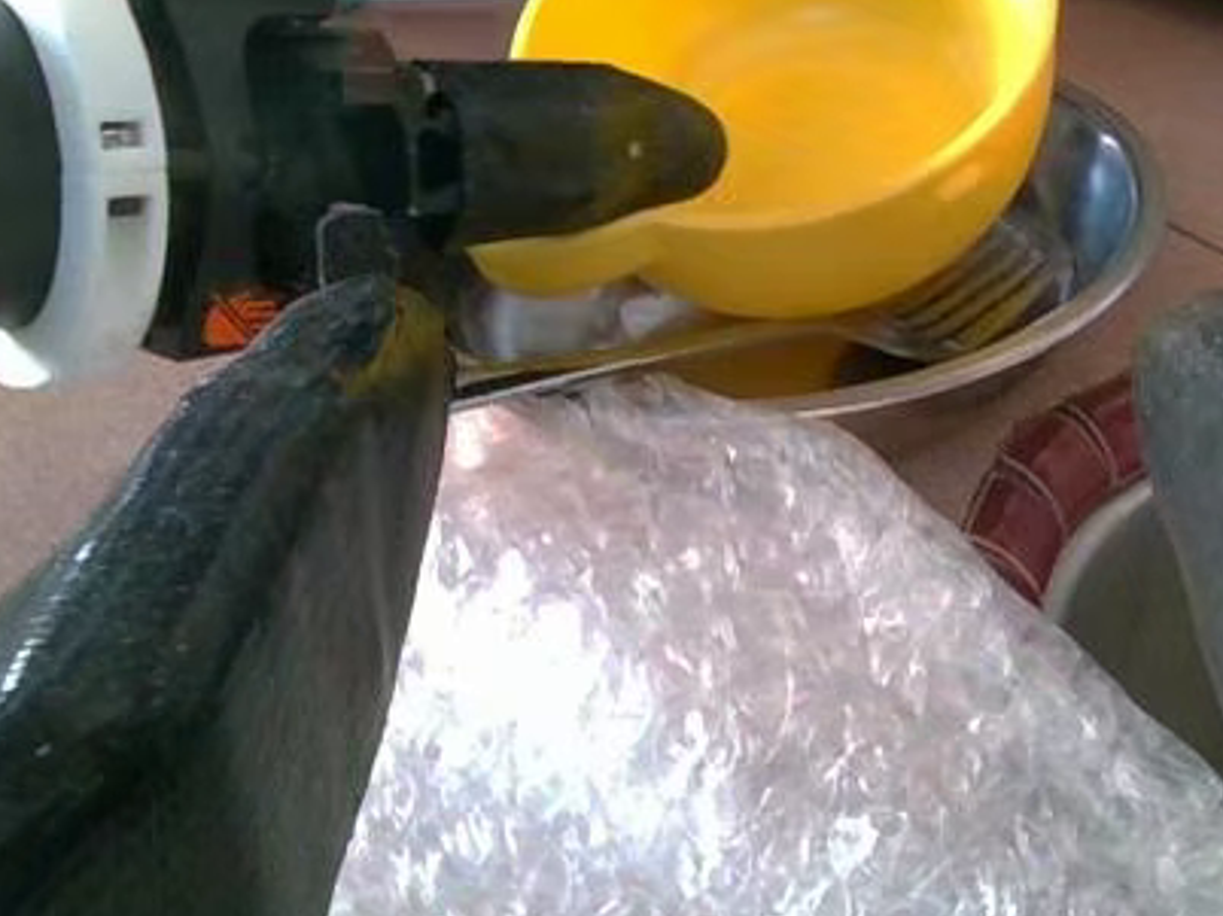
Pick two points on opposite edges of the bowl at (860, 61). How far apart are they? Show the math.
Real size ≈ 10.6 cm
Endpoints: (519, 24), (1055, 83)
Apparent size = √((1055 − 519)² + (83 − 24)²) = 539 px
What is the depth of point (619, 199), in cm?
20.9
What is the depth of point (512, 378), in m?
0.193
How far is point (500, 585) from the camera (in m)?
0.153
